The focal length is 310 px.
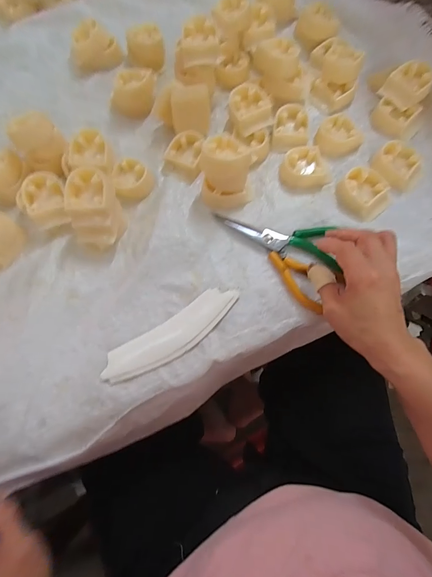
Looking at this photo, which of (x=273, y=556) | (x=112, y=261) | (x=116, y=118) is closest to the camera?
(x=273, y=556)

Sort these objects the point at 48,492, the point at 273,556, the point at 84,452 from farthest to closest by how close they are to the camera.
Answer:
the point at 48,492 > the point at 84,452 > the point at 273,556

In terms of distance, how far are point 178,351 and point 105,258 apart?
142mm

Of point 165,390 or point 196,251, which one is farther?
point 196,251

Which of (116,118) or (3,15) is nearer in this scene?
(116,118)

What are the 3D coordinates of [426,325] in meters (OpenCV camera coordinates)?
(0.685, 0.120, 1.021)

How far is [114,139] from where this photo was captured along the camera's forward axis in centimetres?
43.4

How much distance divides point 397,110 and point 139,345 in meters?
0.435

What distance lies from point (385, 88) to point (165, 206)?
12.88 inches

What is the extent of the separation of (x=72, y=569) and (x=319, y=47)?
1.300m

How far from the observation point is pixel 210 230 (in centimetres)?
37.8

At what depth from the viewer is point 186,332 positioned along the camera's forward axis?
1.110ft

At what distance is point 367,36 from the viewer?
457 mm

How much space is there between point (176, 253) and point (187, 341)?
103 millimetres

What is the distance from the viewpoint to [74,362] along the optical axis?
1.085ft

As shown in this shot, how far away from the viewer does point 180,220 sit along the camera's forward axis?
0.378m

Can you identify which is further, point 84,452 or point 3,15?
point 3,15

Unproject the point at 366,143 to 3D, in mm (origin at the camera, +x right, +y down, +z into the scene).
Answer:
(198, -192, 414)

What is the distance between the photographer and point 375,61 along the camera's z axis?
45.0cm

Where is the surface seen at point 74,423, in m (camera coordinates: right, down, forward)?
(-0.142, 0.135, 0.313)

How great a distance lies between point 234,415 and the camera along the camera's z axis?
79.1 centimetres

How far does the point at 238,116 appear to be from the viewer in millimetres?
400

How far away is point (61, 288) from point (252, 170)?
274 mm
